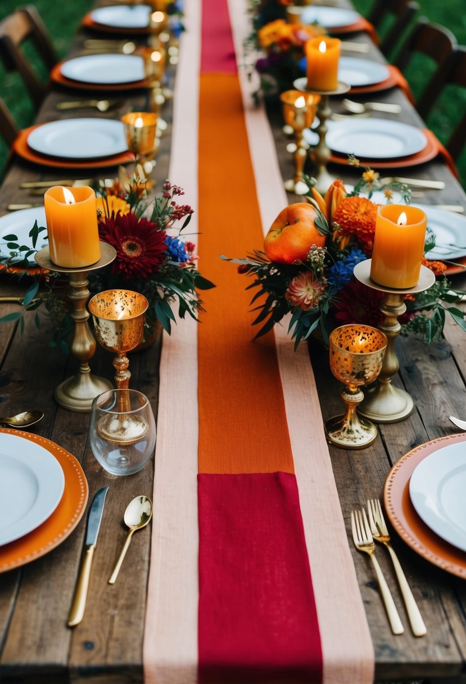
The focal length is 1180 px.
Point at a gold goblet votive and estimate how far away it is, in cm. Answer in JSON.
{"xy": [354, 374], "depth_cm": 155.4}
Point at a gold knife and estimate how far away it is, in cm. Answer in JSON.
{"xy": [86, 558], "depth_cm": 142.7}
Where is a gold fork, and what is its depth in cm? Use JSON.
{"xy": [399, 572], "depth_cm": 141.6}
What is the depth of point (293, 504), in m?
1.51
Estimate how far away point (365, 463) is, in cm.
159.7
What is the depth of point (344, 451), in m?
1.62
